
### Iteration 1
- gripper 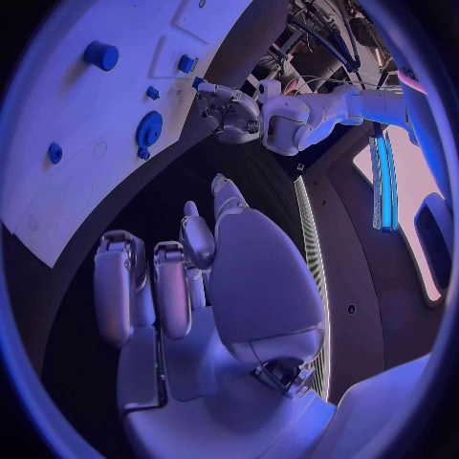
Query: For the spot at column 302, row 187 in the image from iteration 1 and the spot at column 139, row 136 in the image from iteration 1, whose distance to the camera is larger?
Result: spot at column 302, row 187 in the image from iteration 1

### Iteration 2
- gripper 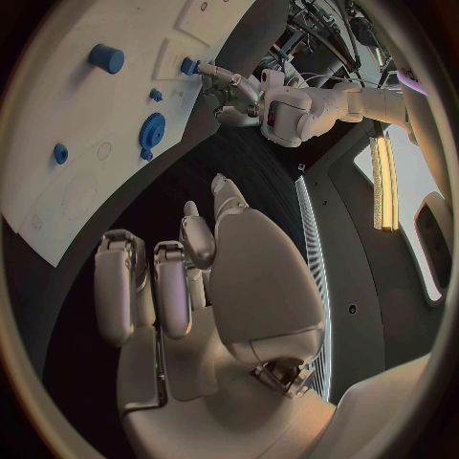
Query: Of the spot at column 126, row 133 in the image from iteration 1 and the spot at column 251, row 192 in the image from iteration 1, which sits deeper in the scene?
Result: spot at column 251, row 192 in the image from iteration 1
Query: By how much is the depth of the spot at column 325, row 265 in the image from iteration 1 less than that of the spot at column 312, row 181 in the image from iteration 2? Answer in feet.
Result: 3.1
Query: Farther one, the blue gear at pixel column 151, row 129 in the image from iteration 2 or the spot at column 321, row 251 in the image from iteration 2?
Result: spot at column 321, row 251 in the image from iteration 2
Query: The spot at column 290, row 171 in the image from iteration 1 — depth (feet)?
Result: 8.3
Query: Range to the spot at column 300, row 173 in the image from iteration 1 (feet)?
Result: 8.2
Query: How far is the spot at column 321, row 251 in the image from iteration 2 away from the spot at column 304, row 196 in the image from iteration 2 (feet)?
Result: 3.8
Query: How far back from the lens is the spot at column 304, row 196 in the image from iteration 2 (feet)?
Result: 7.4
